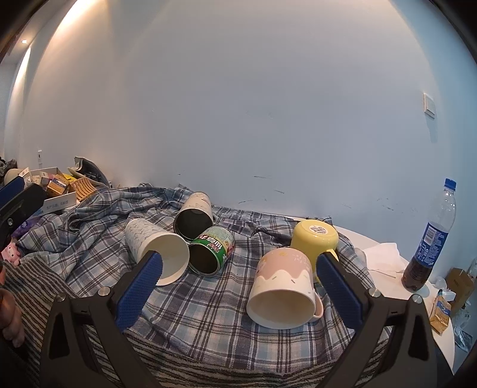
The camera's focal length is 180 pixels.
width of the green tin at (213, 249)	6.2 cm
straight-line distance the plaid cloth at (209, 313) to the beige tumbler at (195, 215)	21.0 cm
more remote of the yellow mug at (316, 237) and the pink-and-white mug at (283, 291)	the yellow mug
